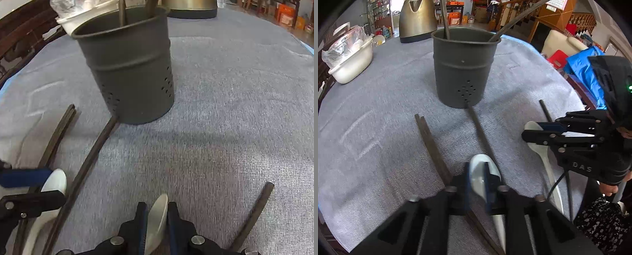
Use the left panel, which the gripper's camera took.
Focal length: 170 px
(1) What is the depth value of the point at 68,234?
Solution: 11.0 cm
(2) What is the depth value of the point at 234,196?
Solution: 11.6 cm
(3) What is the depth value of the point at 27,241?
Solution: 10.4 cm
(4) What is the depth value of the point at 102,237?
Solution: 10.8 cm
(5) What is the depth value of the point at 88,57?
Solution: 11.8 cm
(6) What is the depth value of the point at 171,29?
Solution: 33.6 cm
